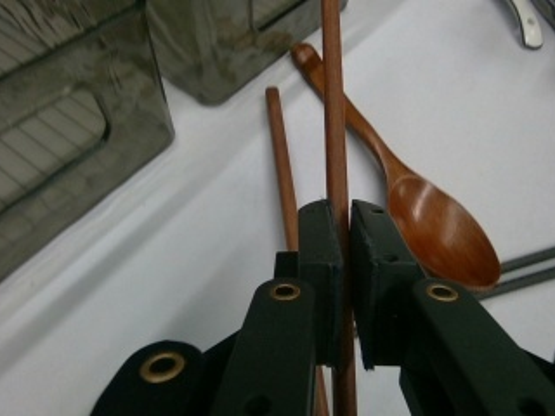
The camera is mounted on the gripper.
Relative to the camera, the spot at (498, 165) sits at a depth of 8 inches.
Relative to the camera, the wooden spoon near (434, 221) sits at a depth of 7 inches.
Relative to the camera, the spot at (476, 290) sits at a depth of 6 inches.
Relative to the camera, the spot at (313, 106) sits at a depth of 9 inches.
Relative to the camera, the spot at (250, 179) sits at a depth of 8 inches.
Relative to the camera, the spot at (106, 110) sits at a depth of 6 inches.
